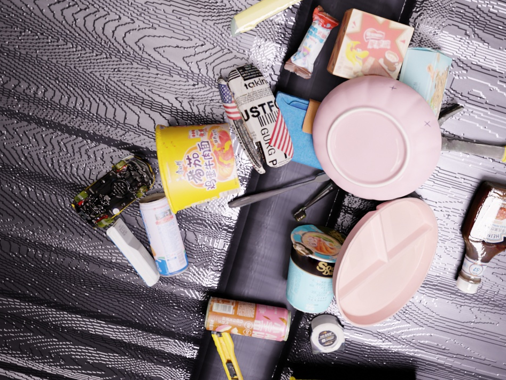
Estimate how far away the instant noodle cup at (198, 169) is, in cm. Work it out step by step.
Endpoints: (175, 126), (175, 213)
True size ≈ 13.5 cm
Size in the image = 213 − 126 = 87 px
Focal length ≈ 490 px
Distance from the camera = focal length × true size ÷ size in the image = 490 × 13.5 ÷ 87 = 76.0 cm
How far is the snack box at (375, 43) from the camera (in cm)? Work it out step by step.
Endpoints: (336, 38), (403, 60)
True size ≈ 10.4 cm
Size in the image = √((403 − 336)² + (60 − 38)²) = 71 px
Distance from the camera = focal length × true size ÷ size in the image = 490 × 10.4 ÷ 71 = 71.8 cm
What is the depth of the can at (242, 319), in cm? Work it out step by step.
Endpoints: (206, 313), (289, 326)
True size ≈ 15.0 cm
Size in the image = √((289 − 206)² + (326 − 313)²) = 84 px
Distance from the camera = focal length × true size ÷ size in the image = 490 × 15.0 ÷ 84 = 87.5 cm
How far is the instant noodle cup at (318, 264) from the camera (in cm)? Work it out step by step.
Endpoints: (319, 225), (303, 311)
True size ≈ 14.8 cm
Size in the image = √((319 − 303)² + (311 − 225)²) = 87 px
Distance from the camera = focal length × true size ÷ size in the image = 490 × 14.8 ÷ 87 = 83.4 cm
